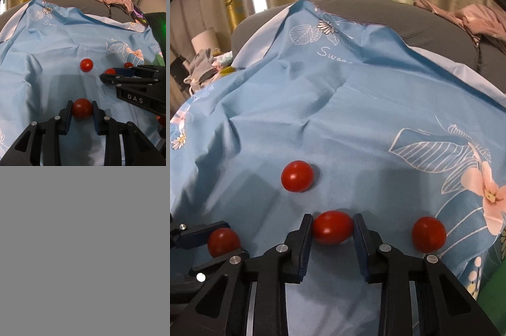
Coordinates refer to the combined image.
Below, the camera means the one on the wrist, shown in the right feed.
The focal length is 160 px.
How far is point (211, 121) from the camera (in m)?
0.178
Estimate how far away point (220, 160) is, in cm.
15.4
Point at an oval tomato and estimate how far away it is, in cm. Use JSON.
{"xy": [333, 227], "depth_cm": 10.4}
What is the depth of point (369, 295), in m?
0.093
